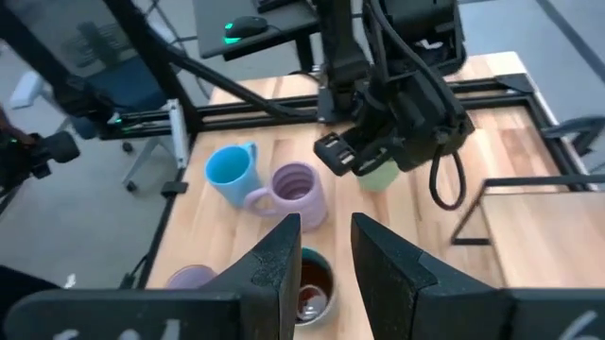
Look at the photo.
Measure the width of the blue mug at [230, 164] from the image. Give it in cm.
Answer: I'd estimate 9.0 cm.
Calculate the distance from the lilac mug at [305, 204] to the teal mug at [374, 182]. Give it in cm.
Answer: It comes to 13.6 cm.
